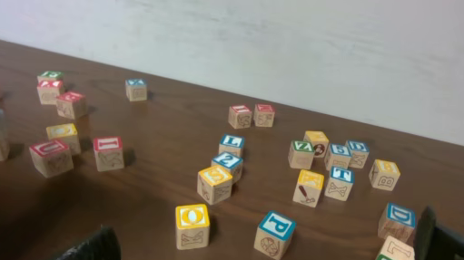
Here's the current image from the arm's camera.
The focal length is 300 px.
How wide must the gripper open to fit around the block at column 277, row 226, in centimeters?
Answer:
3.3 cm
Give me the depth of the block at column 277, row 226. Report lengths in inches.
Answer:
11.1 in
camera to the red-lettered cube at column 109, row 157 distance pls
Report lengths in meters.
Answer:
0.351 m
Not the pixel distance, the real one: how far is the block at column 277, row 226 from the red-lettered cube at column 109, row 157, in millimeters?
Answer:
219 mm
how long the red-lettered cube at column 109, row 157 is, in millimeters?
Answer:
41 mm
